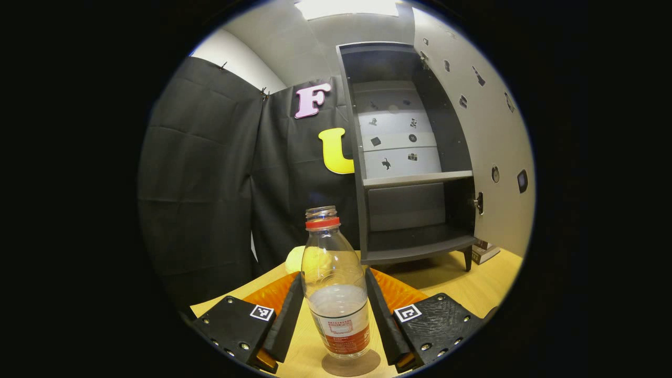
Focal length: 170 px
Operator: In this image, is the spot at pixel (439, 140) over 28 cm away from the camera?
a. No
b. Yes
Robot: b
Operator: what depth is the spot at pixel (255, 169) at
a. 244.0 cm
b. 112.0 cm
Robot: b
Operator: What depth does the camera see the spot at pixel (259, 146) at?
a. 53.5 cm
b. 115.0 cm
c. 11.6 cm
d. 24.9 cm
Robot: b
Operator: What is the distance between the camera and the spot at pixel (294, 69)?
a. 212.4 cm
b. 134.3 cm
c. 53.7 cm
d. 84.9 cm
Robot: a
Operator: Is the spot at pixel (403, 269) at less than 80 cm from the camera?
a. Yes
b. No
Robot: a
